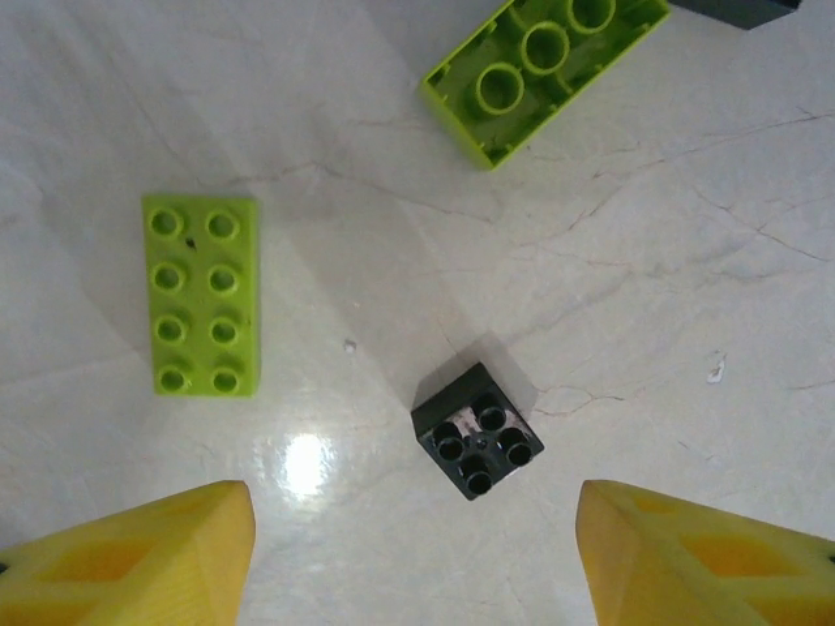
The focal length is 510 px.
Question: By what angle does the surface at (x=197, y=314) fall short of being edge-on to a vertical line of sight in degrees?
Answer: 86°

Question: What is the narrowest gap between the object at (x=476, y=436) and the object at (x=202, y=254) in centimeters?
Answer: 5.2 centimeters

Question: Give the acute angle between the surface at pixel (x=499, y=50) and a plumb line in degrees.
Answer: 82°

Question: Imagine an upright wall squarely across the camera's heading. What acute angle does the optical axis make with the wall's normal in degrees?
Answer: 75°

